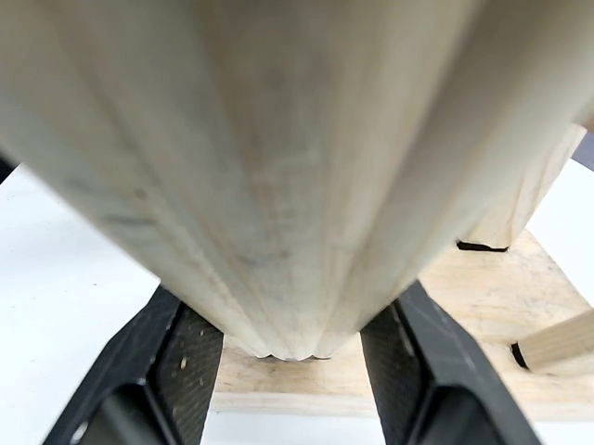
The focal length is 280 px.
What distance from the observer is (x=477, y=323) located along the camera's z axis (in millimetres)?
149

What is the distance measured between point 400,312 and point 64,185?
2.81 inches

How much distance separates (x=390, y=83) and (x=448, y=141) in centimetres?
1.4

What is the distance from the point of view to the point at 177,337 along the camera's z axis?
61 millimetres

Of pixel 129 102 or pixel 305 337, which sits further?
pixel 305 337

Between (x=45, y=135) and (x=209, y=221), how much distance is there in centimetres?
2.9

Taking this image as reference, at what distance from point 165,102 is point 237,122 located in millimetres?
11

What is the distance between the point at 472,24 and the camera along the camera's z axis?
0.039 metres

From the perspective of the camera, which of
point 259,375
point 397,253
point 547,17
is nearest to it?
point 547,17

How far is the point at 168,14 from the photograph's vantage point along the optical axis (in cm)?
3.9

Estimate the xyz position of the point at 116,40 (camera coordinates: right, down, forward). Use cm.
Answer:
(-2.5, -2.9, 4.0)

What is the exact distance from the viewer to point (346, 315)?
0.227 feet

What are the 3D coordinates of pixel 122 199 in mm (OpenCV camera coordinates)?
(-31, -7, 51)

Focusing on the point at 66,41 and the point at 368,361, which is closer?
the point at 66,41

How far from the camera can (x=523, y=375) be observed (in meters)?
0.128

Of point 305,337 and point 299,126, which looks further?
point 305,337

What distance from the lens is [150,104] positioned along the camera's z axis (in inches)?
1.73

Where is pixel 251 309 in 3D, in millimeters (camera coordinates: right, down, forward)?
(-10, 16, 67)

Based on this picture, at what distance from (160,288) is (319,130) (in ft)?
0.172

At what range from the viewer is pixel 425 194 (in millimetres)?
51

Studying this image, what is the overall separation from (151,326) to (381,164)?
5.7cm

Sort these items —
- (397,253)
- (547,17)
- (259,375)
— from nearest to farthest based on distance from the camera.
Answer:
(547,17) < (397,253) < (259,375)

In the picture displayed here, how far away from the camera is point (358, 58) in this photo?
0.133 ft
